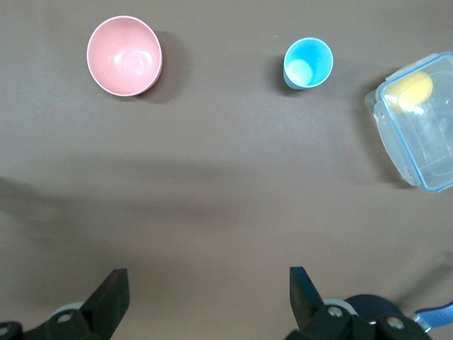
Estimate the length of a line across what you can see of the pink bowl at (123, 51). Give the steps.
Real size ~ 13.5 cm
Opposite edges: (124, 15), (124, 95)
Size in pixels = 95 - 15 = 80 px
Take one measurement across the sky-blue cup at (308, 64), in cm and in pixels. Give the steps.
Real size ~ 8.9 cm
Opposite edges: (308, 37), (308, 88)
Size in pixels = 88 - 37 = 51 px
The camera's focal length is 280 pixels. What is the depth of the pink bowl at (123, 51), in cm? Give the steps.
Depth = focal length * real size / size in pixels = 280 * 13.5 / 80 = 47.2 cm
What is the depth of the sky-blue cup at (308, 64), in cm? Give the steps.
Depth = focal length * real size / size in pixels = 280 * 8.9 / 51 = 48.9 cm
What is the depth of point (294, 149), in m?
0.53
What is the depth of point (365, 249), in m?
0.54
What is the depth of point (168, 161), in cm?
54.5
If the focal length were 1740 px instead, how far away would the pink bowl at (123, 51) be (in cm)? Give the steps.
Depth = focal length * real size / size in pixels = 1740 * 13.5 / 80 = 293.6 cm
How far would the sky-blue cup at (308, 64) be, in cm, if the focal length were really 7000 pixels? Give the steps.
Depth = focal length * real size / size in pixels = 7000 * 8.9 / 51 = 1221.6 cm
